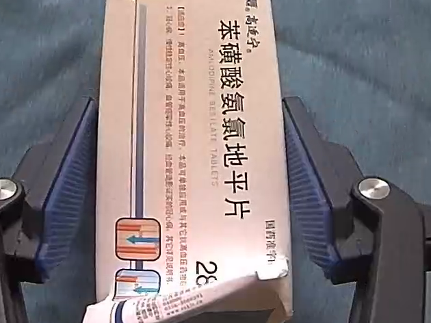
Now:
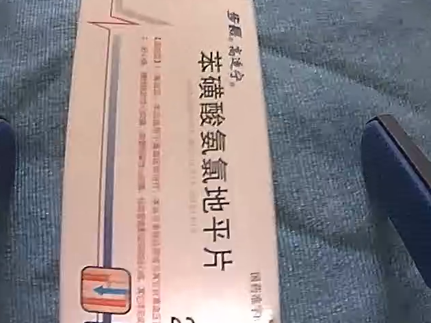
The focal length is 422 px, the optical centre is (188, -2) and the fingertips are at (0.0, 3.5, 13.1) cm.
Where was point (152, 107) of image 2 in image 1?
[177, 72]
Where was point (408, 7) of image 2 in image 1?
[395, 7]
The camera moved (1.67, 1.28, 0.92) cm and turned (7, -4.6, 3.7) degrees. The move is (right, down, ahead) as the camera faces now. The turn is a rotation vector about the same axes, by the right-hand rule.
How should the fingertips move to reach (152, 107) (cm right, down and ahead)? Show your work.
In image 1: (177, 72)
Lens distortion: small
Without the rotation = (177, 72) rotated by (-7, 4.6, -3.7) degrees = (218, 126)
Parallax in x = 218 - 152 = 66 px
Pixels from centre = 218 - 188 = 30 px
Depth = (focal length * move right - pixels from centre * move ahead) / parallax = (422 * 1.67 - 30 * 0.92) / 66 = (704.74 - 27.6) / 66 = 677.14 / 66 = 10.3 cm
Right of the camera = (x - centre x) * depth / focal length = (152 - 188) * 10.3 / 422 = -0.9 cm
Down from the camera = (y - centre y) * depth / focal length = (107 - (-2)) * 10.3 / 422 = 2.7 cm
Offset = (right, down, depth) - fingertips = (-0.9, 2.7, 10.3) - (0.0, 3.5, 13.1) = (-0.9, -0.8, -2.8) cm
Between the fingers? maybe
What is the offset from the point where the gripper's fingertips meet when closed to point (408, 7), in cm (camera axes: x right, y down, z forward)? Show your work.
In image 1: (395, 7)
Lens distortion: large, but it mostly cancels out here
Without the rotation = (395, 7) rotated by (-7, 4.6, -3.7) degrees = (443, 45)
Parallax in y = 45 - 7 = 38 px
Pixels from centre = 45 - (-2) = 47 px
Depth = (focal length * move down - pixels from centre * move ahead) / parallax = (422 * 1.28 - 47 * 0.92) / 38 = (540.16 - 43.24) / 38 = 496.92 / 38 = 13.1 cm
Right of the camera: about 7.6 cm
Down from the camera: about 0.3 cm
Offset = (right, down, depth) - fingertips = (7.6, 0.3, 13.1) - (0.0, 3.5, 13.1) = (7.6, -3.2, 0.0) cm
Between the fingers? no
